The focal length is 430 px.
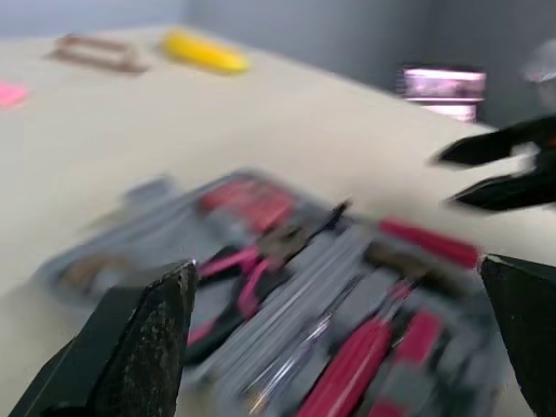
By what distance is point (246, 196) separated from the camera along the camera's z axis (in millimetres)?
339

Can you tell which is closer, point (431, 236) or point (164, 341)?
point (164, 341)

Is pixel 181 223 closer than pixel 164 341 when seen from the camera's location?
No

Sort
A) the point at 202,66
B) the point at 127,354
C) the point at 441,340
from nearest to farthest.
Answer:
1. the point at 127,354
2. the point at 441,340
3. the point at 202,66

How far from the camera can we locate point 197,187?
0.37 metres

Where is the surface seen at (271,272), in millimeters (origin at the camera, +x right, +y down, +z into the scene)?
(-3, 41, 270)

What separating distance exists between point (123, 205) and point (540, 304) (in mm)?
305

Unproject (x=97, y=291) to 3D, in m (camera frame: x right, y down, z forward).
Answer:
(-0.097, 0.045, 0.234)

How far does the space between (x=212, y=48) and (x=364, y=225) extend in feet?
1.43

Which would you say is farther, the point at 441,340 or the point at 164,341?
the point at 441,340

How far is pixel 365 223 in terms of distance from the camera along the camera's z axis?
365 mm

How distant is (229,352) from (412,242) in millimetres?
193

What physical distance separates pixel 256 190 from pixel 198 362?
165 millimetres

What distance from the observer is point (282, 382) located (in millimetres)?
211

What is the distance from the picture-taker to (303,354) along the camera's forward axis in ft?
0.74

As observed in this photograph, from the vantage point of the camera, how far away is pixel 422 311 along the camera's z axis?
10.24 inches

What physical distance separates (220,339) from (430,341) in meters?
0.12

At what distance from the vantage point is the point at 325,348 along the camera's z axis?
0.768 feet

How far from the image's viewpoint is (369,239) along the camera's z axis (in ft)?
1.05

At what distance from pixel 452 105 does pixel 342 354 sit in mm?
965

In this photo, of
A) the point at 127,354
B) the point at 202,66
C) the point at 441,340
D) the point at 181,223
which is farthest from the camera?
the point at 202,66

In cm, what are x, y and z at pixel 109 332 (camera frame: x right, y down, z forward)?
(-2.5, 1.9, 6.5)

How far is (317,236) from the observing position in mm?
315
